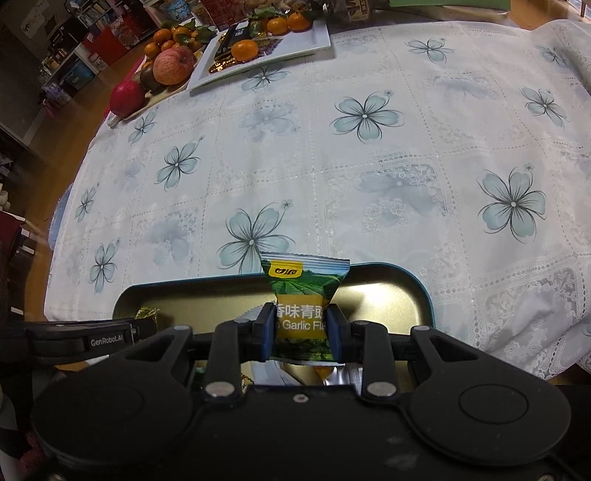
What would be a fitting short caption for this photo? Gripper holding a snack over a table
What's the depth of the green garlic packet seen at (300, 306) in this frame, in inches? 5 inches
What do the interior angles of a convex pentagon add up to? They add up to 540 degrees.
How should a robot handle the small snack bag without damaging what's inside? It should grip the bag gently so that it doesn't crush the contents or burst the seal.
The packets seen at (333, 372) and the spot at (106, 237): how much farther off is the second one, in inches? 7 inches
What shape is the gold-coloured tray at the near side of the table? It is a long rectangle with rounded corners.
